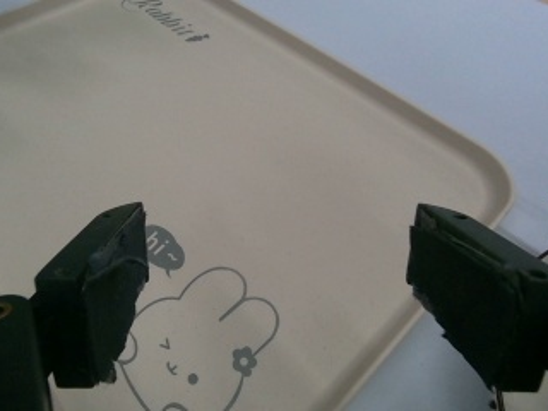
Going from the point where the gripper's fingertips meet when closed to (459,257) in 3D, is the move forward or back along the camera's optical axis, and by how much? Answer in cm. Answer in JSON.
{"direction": "back", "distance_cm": 3.1}

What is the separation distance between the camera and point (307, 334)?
178mm

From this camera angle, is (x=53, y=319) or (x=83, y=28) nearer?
(x=53, y=319)

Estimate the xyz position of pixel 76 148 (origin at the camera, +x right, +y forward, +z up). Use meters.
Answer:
(-0.130, 0.234, 0.038)

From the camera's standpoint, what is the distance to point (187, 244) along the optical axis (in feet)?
0.65

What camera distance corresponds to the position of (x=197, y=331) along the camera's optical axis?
174 mm

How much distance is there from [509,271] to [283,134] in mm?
190

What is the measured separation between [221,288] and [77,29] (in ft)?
0.88

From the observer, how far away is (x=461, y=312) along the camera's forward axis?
0.269 feet

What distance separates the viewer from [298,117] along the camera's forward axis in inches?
10.13

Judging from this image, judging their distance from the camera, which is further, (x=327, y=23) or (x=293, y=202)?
(x=327, y=23)

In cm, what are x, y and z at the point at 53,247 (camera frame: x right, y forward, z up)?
(-11.9, 19.3, -2.3)

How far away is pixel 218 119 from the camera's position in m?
0.25

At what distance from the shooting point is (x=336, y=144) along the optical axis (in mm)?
245

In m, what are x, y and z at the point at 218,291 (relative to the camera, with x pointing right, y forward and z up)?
(-0.028, 0.185, -0.043)

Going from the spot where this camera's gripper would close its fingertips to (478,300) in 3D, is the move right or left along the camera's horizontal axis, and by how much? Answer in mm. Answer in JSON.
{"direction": "right", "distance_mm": 40}

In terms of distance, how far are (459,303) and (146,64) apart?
0.914 feet

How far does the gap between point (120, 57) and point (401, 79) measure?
0.720ft

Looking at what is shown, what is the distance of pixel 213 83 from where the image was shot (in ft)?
0.90

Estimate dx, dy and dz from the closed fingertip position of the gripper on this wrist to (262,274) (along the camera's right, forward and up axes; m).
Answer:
(-0.006, 0.080, -0.029)

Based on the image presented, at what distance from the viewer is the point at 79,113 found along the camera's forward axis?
25.2 cm

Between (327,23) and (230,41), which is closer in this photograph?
(230,41)

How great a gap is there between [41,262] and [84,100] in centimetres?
13.0

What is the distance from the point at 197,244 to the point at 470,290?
0.477ft

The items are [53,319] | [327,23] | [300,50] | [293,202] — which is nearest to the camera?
[53,319]

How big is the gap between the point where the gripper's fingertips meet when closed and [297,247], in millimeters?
92

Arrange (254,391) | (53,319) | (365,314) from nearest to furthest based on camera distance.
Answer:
(53,319)
(254,391)
(365,314)
